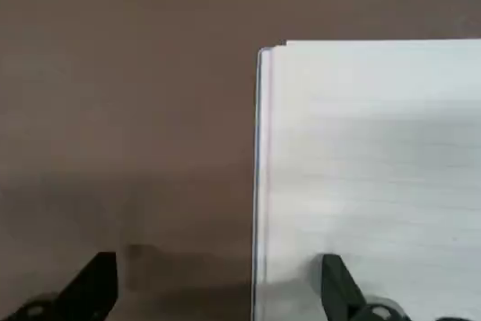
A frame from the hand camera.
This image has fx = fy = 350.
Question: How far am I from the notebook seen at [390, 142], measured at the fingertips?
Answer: 8.8 cm

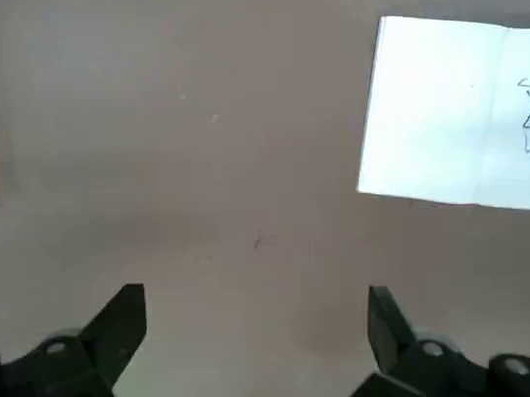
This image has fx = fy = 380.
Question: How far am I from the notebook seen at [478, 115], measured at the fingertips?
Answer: 39.5 cm

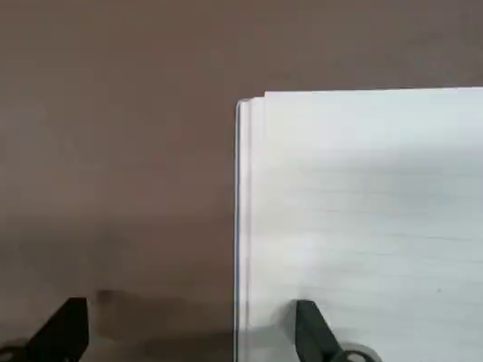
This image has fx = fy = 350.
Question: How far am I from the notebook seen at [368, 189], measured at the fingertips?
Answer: 8.8 cm

